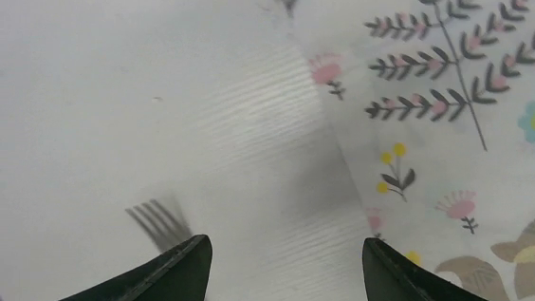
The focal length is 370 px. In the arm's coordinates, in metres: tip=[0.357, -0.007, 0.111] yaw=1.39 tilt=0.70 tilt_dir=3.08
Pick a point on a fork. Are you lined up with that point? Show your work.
Fork: at (161, 225)
Spot straight below the gripper: (304, 200)
Gap right in the picture ≈ -0.098 m
Gap up in the picture ≈ -0.020 m
Picture right, in the arm's axes = (cos(yaw), sin(yaw)) = (cos(1.39), sin(1.39)) = (0.180, 0.984)
Picture up, in the arm's axes = (-sin(yaw), cos(yaw)) = (-0.984, 0.180)
Move = gap right × picture right + gap up × picture up = -0.098 × (0.180, 0.984) + (-0.020) × (-0.984, 0.180) = (0.002, -0.100) m
Target = tip + move = (0.357, -0.007) + (0.002, -0.100) = (0.359, -0.107) m
Length of the move = √(0.002² + (-0.100)²) = 0.100 m
Lined up (within 0.02 m)? 0.100 ≥ 0.02, so no
